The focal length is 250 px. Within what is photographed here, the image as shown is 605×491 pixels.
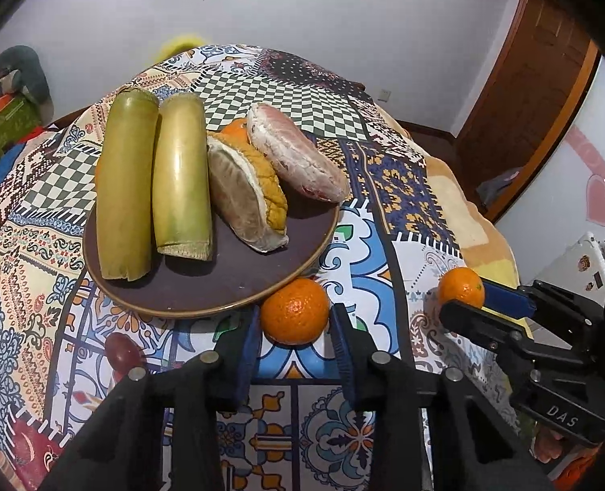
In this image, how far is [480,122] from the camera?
4.692ft

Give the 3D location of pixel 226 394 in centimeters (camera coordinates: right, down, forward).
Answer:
(-2.3, 4.5, 6.3)

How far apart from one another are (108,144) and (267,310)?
12.6cm

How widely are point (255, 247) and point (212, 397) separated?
0.097 meters

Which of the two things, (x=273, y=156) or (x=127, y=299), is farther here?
(x=273, y=156)

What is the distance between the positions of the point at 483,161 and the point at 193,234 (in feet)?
6.952

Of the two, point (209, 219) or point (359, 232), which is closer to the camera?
point (209, 219)

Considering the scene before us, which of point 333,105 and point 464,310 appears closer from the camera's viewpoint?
point 464,310

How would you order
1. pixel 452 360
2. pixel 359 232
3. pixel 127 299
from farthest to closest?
pixel 359 232, pixel 452 360, pixel 127 299

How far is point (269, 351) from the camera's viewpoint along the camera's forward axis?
0.124 meters

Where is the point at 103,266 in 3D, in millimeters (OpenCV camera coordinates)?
(-108, 11, 102)

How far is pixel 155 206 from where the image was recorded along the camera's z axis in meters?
0.120

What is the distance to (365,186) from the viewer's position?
21.4 cm

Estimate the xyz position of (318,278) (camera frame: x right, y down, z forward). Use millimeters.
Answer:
(10, 21, 153)

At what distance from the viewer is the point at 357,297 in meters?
0.147

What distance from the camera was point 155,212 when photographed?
0.394 feet

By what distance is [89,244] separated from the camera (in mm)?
121

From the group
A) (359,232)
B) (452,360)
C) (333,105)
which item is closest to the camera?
(452,360)

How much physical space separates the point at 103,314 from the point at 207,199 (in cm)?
9.9

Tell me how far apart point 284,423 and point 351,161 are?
226mm

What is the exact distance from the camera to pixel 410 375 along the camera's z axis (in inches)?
2.60

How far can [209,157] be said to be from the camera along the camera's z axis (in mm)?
146

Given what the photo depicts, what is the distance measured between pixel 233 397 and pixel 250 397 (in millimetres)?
53
